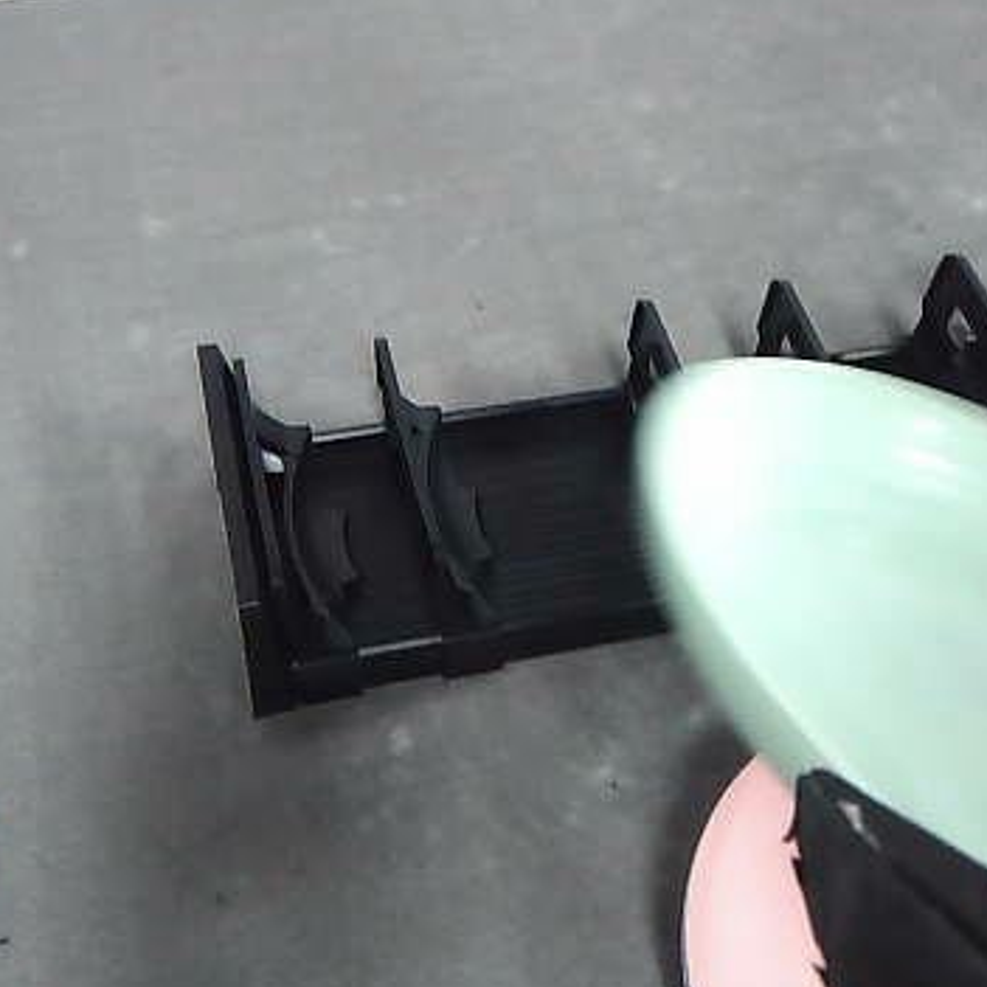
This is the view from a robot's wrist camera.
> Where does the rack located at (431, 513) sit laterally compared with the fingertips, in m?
Looks like 0.013 meters to the right.
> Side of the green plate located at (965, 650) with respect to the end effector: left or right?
It's right for the green plate located at (965, 650).
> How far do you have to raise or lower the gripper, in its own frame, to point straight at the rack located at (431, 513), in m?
For the arm to point straight at the rack located at (431, 513), its up/down shift in the gripper's frame is 0.108 meters down.
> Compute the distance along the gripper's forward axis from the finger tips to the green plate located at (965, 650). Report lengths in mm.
I'd say 194 millimeters.
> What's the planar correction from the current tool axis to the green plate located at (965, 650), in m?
It's 0.147 meters to the right and 0.080 meters down in the gripper's frame.
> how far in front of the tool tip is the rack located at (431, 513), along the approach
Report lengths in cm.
Something like 37.0 centimeters.
